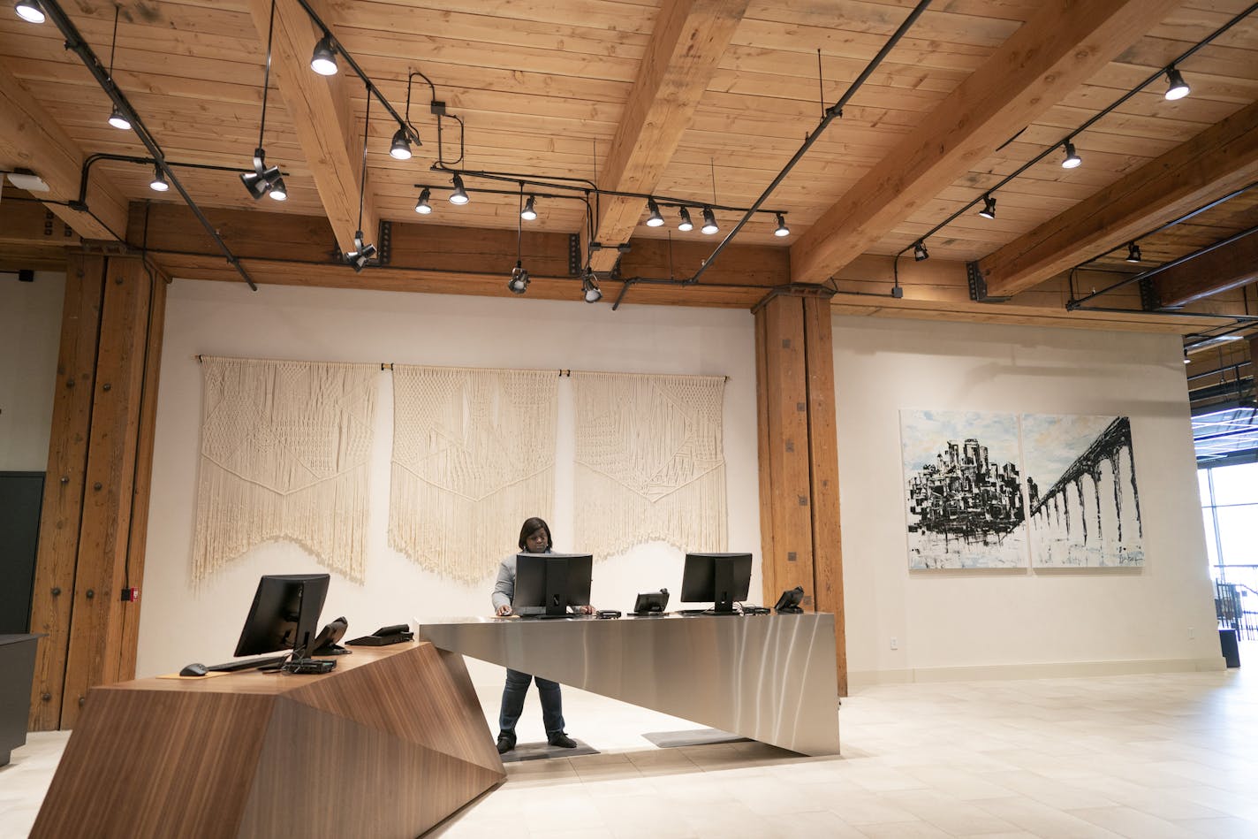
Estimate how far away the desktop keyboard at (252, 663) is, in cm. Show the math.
Opposite edges: (206, 667), (286, 659)
Physical size: about 35.0 cm
Size in the image = sqrt((286 - 206)^2 + (667 - 659)^2) = 80 px
Focal length: about 780 px
Distance = focal length * physical size / size in the image = 780 * 35.0 / 80 = 341.2 cm
